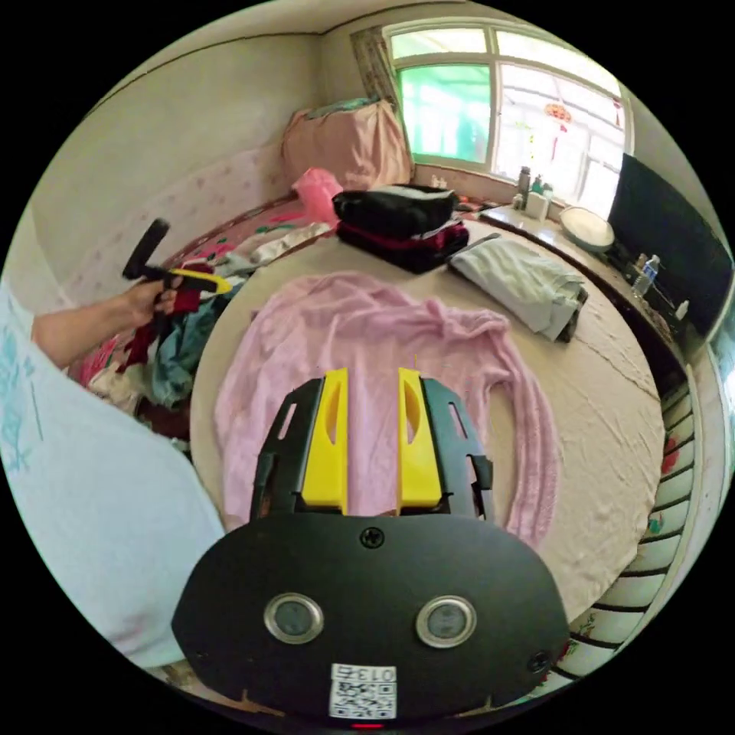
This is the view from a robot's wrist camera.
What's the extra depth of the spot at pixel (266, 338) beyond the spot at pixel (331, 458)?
Approx. 32.8 cm.

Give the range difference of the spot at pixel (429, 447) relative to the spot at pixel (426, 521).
Approx. 2.6 cm.

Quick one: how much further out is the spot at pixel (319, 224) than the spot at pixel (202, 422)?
Approx. 46.8 cm.

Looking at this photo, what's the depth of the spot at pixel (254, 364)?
Approx. 37.1 cm.

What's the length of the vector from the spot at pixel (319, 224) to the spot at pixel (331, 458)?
Approx. 99.9 cm.

